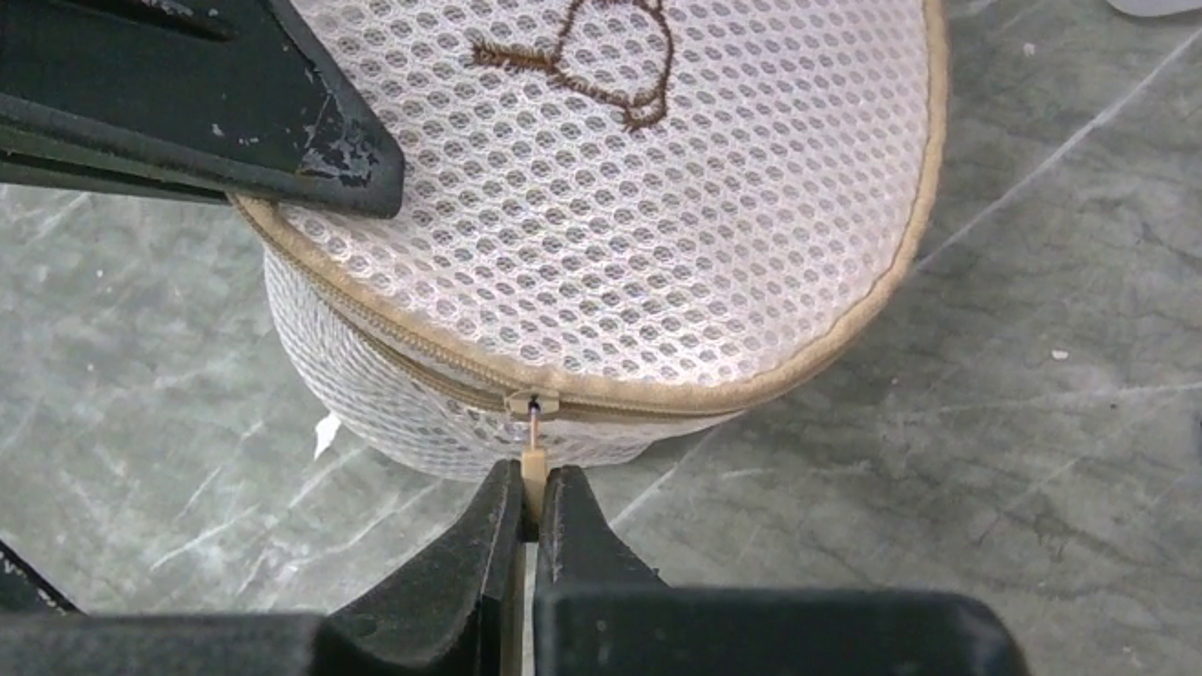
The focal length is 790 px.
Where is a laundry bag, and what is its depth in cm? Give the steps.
Position in the image: (664, 110)
Edge pixels: (243, 214), (927, 214)
Apparent span = 927 - 243 = 684 px
Actual span ~ 13.7 cm
Distance = focal length * actual span / apparent span = 790 * 13.7 / 684 = 15.8 cm
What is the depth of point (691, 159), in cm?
15.4
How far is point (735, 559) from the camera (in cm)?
25.1
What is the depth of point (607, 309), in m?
0.147
